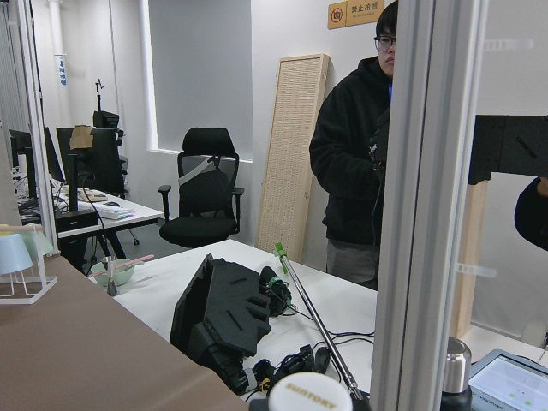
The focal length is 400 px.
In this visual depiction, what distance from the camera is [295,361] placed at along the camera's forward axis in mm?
703

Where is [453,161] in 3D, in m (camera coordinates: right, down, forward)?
(0.144, -0.035, 0.319)

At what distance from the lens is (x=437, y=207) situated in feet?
1.09

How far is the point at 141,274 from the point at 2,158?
0.81m

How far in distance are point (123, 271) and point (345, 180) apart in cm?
77.1

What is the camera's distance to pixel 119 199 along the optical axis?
2.42 m

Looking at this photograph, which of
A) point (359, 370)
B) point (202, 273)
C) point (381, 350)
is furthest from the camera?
point (202, 273)

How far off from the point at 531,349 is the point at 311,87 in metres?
2.00

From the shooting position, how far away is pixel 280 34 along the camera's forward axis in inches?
109.94

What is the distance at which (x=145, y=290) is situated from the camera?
4.112ft

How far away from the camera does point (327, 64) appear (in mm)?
2551

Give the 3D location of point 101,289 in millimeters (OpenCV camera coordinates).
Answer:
(-446, 220, 1016)

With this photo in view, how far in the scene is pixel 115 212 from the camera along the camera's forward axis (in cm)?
213.1

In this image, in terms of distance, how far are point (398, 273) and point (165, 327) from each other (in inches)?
32.48

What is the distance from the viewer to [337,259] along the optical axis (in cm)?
148.5

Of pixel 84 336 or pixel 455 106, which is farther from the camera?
pixel 84 336

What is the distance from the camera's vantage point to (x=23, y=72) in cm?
111.4

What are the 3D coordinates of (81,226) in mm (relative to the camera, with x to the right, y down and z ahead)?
(-935, 108, 1916)

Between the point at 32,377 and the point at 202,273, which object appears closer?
the point at 32,377

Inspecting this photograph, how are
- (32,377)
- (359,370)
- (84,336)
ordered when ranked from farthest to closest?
1. (359,370)
2. (84,336)
3. (32,377)

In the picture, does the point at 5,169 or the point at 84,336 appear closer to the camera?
the point at 84,336

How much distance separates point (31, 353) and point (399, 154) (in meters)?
0.77

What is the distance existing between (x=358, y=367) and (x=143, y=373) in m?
0.46
